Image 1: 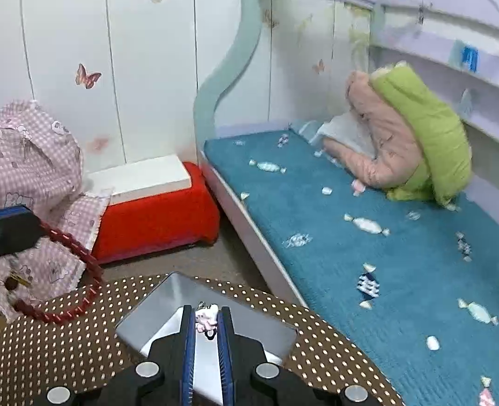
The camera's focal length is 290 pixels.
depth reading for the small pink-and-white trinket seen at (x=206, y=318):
20.8 cm
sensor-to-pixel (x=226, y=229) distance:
154.6 cm
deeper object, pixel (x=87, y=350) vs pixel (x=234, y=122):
pixel (x=234, y=122)
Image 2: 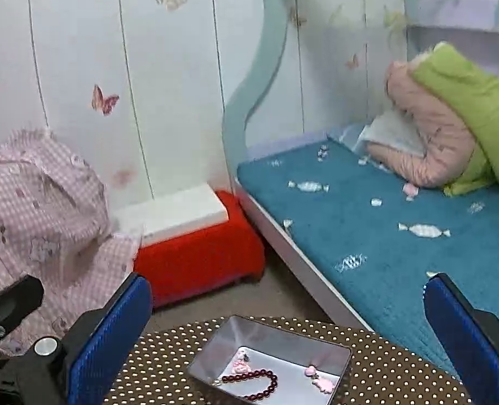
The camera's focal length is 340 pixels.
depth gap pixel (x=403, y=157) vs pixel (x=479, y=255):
43.7 cm
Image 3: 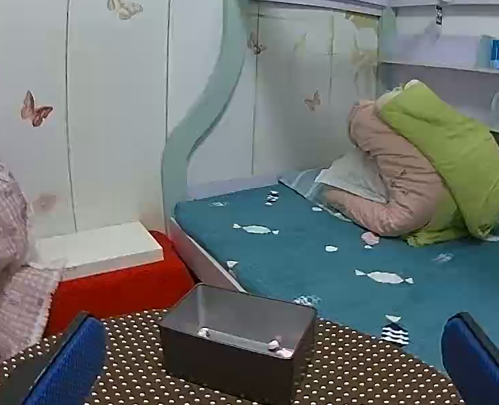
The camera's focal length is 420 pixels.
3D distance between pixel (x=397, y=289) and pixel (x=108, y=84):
122.5 cm
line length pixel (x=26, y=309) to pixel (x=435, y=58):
196.4 cm
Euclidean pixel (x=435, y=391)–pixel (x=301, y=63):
167.2 cm
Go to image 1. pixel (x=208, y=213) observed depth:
130.9 cm
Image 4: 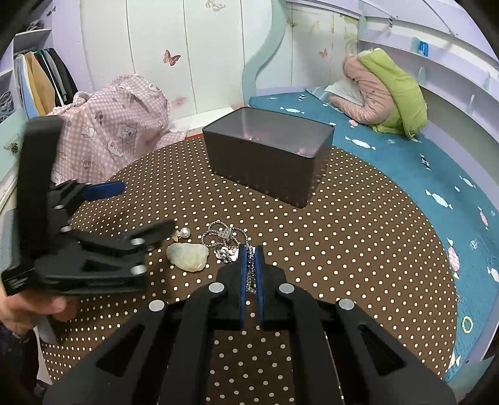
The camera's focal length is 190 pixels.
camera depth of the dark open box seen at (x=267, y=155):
19.0 cm
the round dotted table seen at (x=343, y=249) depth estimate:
17.2 cm
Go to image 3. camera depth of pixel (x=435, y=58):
174.7 cm
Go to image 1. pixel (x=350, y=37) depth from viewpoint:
147.6 cm
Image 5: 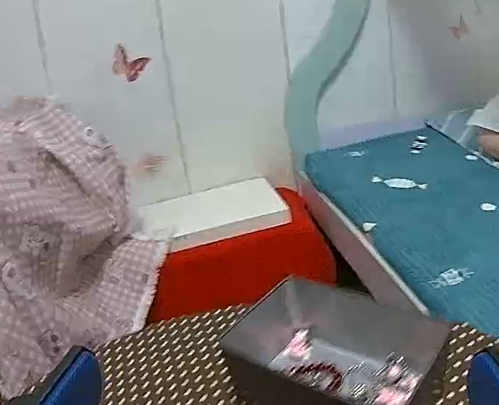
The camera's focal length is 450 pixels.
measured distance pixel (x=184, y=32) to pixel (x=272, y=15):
29.3 cm
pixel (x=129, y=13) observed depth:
133.4 cm
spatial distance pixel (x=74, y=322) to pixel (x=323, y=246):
76.1 cm
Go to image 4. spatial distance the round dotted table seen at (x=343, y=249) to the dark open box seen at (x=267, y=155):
12.1 cm
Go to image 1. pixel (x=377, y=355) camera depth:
54.1 cm
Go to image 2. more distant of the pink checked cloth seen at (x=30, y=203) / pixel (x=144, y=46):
pixel (x=144, y=46)
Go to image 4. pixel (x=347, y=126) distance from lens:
97.3 cm
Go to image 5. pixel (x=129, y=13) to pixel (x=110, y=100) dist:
29.2 cm
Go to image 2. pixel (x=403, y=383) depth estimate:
30.9 cm
